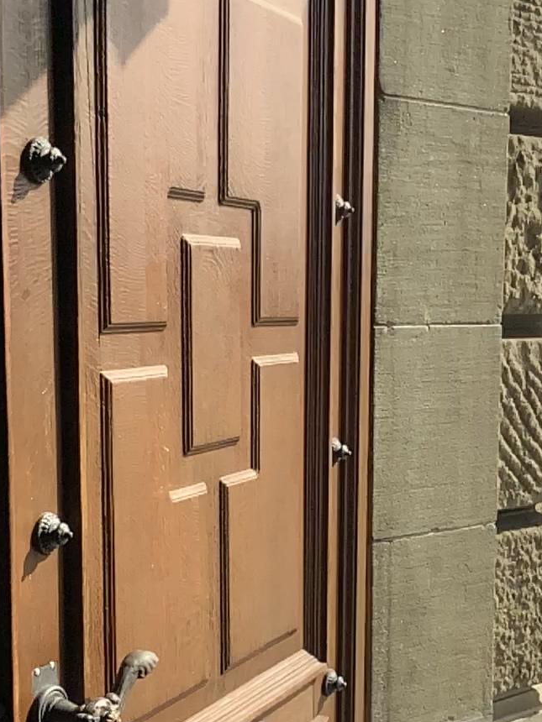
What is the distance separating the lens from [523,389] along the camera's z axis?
3.49 metres

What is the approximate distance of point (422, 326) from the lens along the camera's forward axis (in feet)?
10.5

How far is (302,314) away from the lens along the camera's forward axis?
2801 mm

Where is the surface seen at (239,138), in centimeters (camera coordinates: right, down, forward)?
(-6, -40, 249)

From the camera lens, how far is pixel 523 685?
11.8 feet

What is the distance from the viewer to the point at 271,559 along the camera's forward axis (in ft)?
8.92

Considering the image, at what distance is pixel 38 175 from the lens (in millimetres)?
1905

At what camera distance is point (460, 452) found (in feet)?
10.9

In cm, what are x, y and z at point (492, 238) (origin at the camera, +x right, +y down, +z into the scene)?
(54, -30, 333)

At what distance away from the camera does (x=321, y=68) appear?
282 centimetres

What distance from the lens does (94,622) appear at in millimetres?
2040

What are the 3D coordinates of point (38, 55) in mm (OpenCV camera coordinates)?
(-317, -414, 1899)
